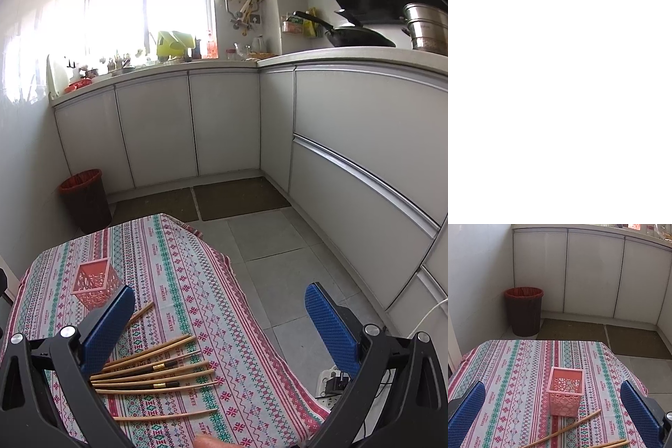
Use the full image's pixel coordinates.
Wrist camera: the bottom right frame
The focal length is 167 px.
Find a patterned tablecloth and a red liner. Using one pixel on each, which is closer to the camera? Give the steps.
Patterned tablecloth: at (510, 375), depth ~ 47.8 cm
Red liner: at (524, 292), depth ~ 117.2 cm
Comparison: 47.8 < 117.2
Answer: patterned tablecloth
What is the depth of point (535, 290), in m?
1.140
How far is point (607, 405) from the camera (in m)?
0.392
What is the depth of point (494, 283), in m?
0.909
